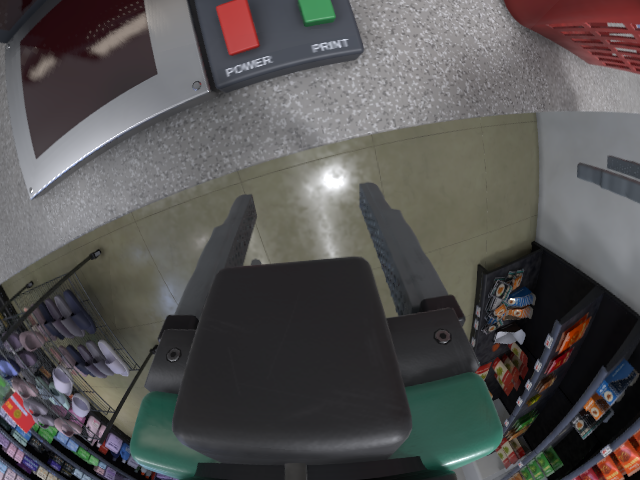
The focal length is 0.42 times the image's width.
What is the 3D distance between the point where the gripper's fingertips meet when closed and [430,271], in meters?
0.097

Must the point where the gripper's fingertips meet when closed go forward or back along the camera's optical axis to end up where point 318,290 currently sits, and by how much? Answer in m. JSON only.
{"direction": "back", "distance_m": 0.122}

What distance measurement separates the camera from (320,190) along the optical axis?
1.162 metres

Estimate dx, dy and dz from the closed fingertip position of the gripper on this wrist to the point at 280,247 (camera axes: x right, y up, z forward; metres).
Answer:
(-0.177, -0.060, 1.083)

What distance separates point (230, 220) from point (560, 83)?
42.1 centimetres

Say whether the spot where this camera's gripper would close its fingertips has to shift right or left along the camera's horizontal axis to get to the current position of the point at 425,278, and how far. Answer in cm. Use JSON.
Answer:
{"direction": "right", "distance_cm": 4.5}

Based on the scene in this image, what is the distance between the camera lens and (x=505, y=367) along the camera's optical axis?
1560 mm

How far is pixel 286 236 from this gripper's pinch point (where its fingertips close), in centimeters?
107.4

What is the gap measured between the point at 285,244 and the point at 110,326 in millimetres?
1369

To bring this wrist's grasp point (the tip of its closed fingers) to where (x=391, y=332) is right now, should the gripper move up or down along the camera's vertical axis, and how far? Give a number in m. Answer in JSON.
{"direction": "down", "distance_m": 0.047}

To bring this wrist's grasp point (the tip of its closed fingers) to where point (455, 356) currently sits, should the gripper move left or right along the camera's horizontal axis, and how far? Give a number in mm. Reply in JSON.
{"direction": "right", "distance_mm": 39}

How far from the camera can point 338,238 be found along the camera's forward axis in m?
1.261

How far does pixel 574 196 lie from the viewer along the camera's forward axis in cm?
98.4

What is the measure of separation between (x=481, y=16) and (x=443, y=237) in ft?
4.133

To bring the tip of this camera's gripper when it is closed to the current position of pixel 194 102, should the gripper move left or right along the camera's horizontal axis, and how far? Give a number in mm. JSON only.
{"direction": "left", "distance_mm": 95}

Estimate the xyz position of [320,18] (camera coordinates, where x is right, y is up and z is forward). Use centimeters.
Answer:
(0.0, 16.2, 14.9)

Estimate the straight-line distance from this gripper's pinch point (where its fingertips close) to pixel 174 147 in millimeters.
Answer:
145

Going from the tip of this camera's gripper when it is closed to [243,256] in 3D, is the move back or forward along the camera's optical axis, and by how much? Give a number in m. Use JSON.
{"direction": "back", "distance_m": 0.034}

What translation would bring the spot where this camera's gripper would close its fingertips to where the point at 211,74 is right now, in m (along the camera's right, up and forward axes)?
(-0.082, 0.112, 0.014)

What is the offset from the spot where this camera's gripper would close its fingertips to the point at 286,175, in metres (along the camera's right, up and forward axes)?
(-0.135, 0.251, 0.955)
